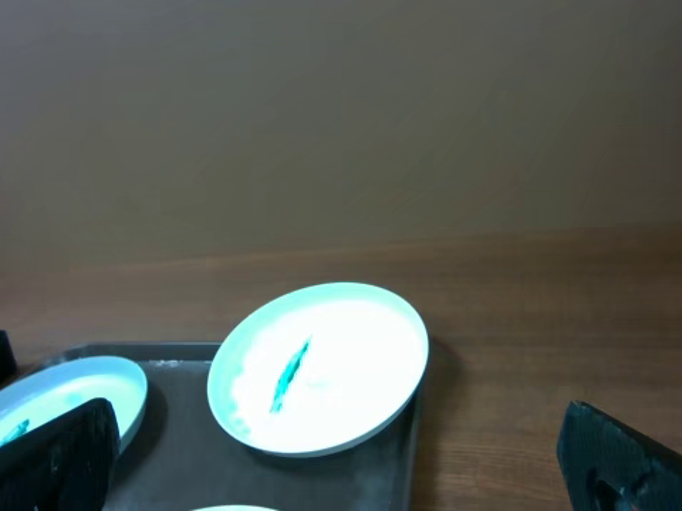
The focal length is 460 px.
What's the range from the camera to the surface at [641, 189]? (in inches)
21.0 inches.
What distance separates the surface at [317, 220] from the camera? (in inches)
25.1 inches.
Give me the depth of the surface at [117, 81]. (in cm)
60.2 centimeters.
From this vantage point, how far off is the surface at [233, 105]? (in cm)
58.6 centimeters.
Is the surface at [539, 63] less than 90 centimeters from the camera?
Yes.
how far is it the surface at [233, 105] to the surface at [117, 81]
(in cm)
16.4 centimeters.
